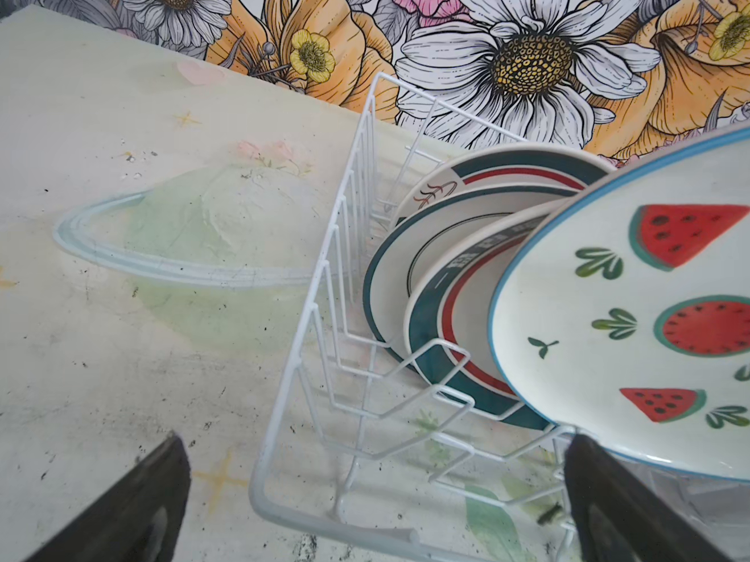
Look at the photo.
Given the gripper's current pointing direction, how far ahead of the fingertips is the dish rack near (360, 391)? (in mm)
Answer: 141
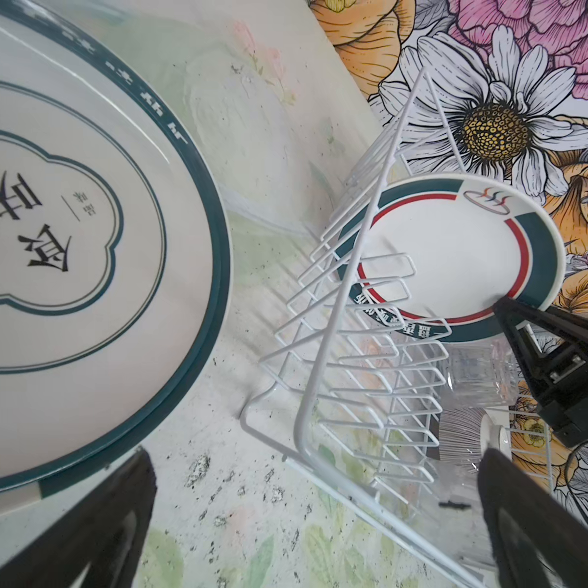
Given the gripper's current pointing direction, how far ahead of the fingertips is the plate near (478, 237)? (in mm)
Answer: 199
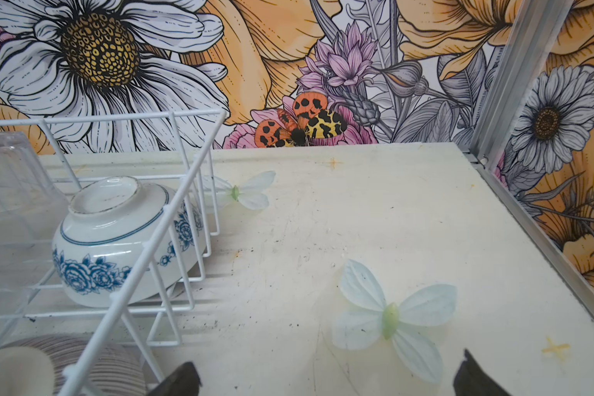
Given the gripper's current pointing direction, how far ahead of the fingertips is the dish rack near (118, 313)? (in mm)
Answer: 22
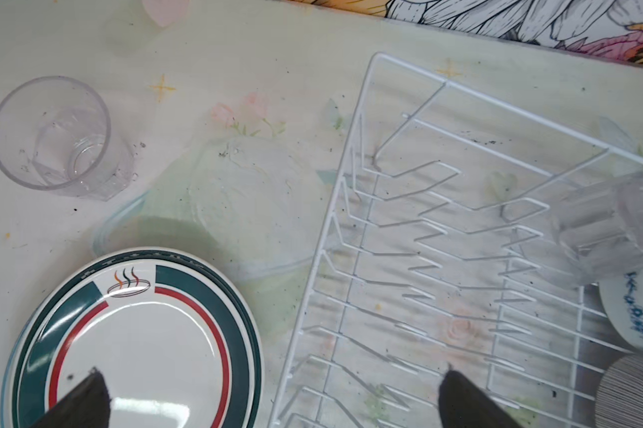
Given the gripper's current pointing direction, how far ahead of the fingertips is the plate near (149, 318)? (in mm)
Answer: 158
